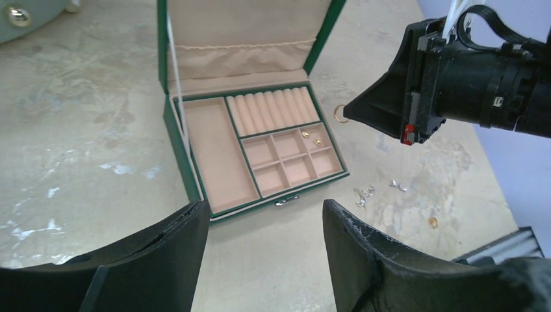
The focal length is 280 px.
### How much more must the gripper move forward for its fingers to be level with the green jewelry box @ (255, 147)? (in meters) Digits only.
0.194

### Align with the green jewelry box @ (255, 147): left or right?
left

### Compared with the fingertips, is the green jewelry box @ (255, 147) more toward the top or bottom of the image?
top

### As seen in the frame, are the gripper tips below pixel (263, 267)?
no

